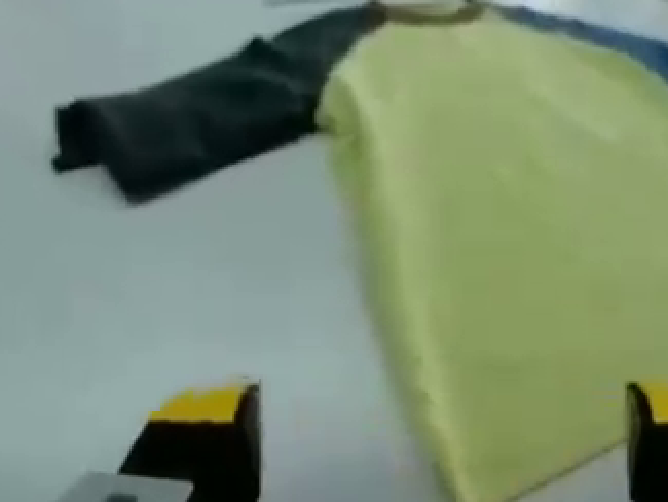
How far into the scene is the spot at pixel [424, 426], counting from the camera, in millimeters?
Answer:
161 mm.
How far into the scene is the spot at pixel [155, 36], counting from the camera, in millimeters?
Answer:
389 mm.
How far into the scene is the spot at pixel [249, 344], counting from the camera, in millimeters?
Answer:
188 mm.
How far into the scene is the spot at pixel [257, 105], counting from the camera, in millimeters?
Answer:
281 mm.
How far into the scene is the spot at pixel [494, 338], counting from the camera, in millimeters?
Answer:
180 mm.
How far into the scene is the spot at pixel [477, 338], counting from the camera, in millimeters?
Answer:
180 mm.
